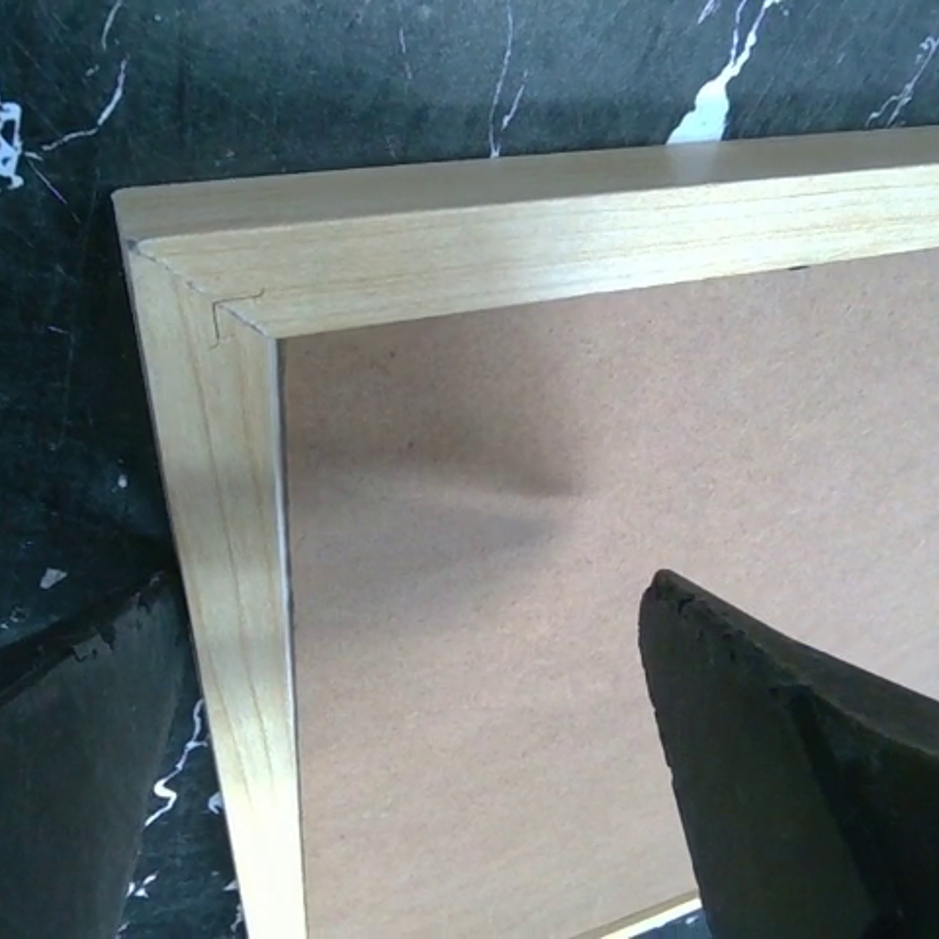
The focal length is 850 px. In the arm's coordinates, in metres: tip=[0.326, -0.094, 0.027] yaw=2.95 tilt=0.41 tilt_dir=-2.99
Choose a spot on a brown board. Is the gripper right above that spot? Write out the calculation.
Brown board: pixel (932, 441)
Where the gripper would land: (397, 551)
Gap right in the picture ≈ 0.133 m
Gap up in the picture ≈ -0.012 m, ignoring height (the point only appears above the landing spot because of the viewpoint)
Picture right, in the arm's axes = (cos(yaw), sin(yaw)) = (cos(2.95), sin(2.95)) = (-0.982, 0.190)
Picture up, in the arm's axes = (-sin(yaw), cos(yaw)) = (-0.190, -0.982)
Move = gap right · picture right + gap up · picture up = 0.133 · (-0.982, 0.190) + (-0.012) · (-0.190, -0.982) = (-0.128, 0.037) m
Goal = tip + move = (0.326, -0.094) + (-0.128, 0.037) = (0.198, -0.057) m
Distance to move = √((-0.128)² + 0.037²) = 0.133 m
Lined up (within 0.02 m)? 0.133 ≥ 0.02, so no
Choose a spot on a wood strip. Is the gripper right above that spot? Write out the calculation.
Wood strip: pixel (212, 360)
Where the gripper would land: (397, 551)
Gap right in the picture ≈ -0.026 m
Gap up in the picture ≈ 0.050 m
Picture right, in the arm's axes = (cos(yaw), sin(yaw)) = (cos(2.95), sin(2.95)) = (-0.982, 0.190)
Picture up, in the arm's axes = (-sin(yaw), cos(yaw)) = (-0.190, -0.982)
Move = gap right · picture right + gap up · picture up = -0.026 · (-0.982, 0.190) + 0.050 · (-0.190, -0.982) = (0.016, -0.054) m
Goal = tip + move = (0.326, -0.094) + (0.016, -0.054) = (0.342, -0.148) m
Distance to move = √(0.016² + (-0.054)²) = 0.056 m
Lined up (within 0.02 m)? 0.056 ≥ 0.02, so no
